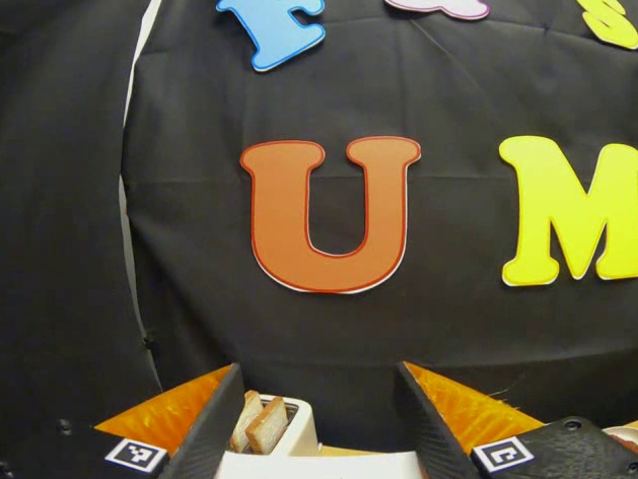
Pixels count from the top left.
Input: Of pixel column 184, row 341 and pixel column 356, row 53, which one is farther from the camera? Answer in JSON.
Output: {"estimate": "pixel column 184, row 341"}
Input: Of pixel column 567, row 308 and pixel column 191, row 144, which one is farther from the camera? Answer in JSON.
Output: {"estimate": "pixel column 191, row 144"}
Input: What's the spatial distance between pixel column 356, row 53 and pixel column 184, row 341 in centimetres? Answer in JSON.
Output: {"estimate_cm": 77.3}
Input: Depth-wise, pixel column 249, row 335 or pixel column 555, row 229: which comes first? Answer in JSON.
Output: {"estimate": "pixel column 555, row 229"}
